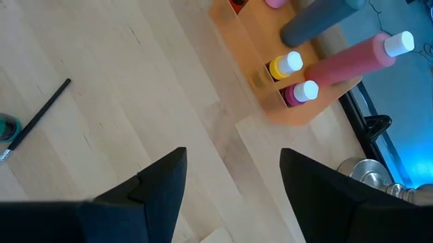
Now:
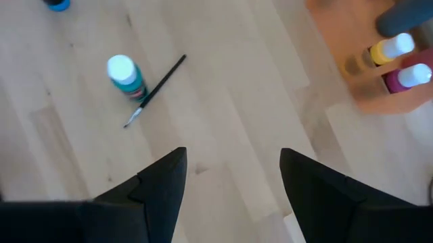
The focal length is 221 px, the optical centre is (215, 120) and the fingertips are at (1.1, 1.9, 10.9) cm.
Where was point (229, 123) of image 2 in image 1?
[130, 150]
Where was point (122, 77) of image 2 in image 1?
out of view
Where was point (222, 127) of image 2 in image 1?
[121, 155]
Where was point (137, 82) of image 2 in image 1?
out of view
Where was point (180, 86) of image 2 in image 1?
[64, 114]
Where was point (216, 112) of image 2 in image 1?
[113, 139]
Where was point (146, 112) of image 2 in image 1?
[18, 152]
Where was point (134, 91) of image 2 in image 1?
out of view
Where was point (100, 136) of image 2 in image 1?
out of view
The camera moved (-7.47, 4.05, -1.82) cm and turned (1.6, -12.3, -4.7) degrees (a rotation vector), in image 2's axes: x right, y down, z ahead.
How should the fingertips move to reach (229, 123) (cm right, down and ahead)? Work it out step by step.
Match in image 1: (130, 150)
Lens distortion: small
Without the rotation = (130, 150) rotated by (-1.6, 12.3, 4.7) degrees = (179, 150)
Shift in x = 179 - 229 = -50 px
Pixels from centre = 179 - 215 = -36 px
Depth = (focal length · move right - pixels from centre · move ahead) / shift = (221 · (-7.47) - (-36) · (-1.82)) / (-50) = (-1650.87 - 65.52) / (-50) = -1716.39 / (-50) = 34.3 cm
Right of the camera = (x - centre x) · depth / focal length = (229 - 215) · 34.3 / 221 = 2.2 cm
Down from the camera = (y - centre y) · depth / focal length = (123 - 120) · 34.3 / 221 = 0.5 cm
Offset = (right, down, depth) - fingertips = (2.2, 0.5, 34.3) - (1.1, 1.9, 10.9) = (1.1, -1.4, 23.4) cm
If I closed now, would that point be between the fingertips? no
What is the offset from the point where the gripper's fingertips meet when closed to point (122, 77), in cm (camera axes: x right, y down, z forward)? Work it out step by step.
Match in image 1: out of view, so can't triangulate
Depth ≈ 22.4 cm
Right of the camera = (x - centre x) · depth / focal length = (122 - 215) · 22.4 / 221 = -9.4 cm
Down from the camera = (y - centre y) · depth / focal length = (77 - 120) · 22.4 / 221 = -4.4 cm
Offset = (right, down, depth) - fingertips = (-9.4, -4.4, 22.4) - (1.1, 1.9, 10.9) = (-10.5, -6.3, 11.5) cm
If I closed now, would that point be between the fingertips? no
